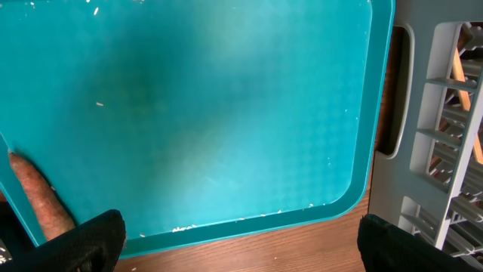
the teal tray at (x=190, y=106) left/right of gripper = left
the teal tray offset from the jaw tips along pointing direction (m) = 0.174
